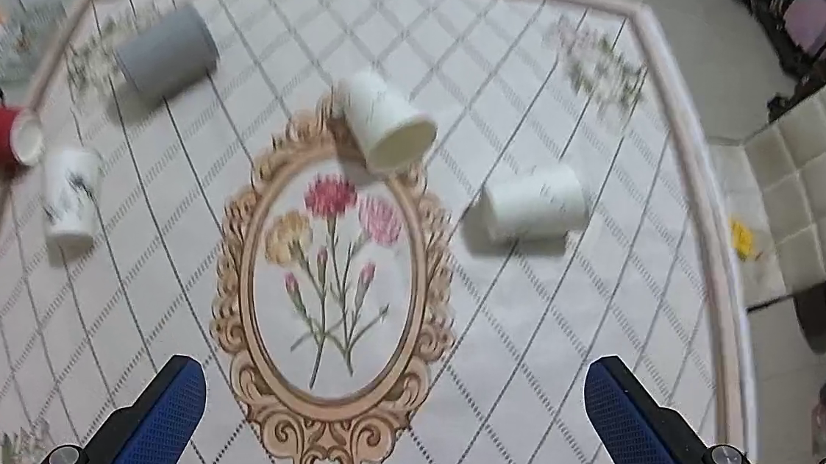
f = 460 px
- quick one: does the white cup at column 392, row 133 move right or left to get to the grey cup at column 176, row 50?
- Left
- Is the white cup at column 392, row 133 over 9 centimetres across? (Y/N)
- N
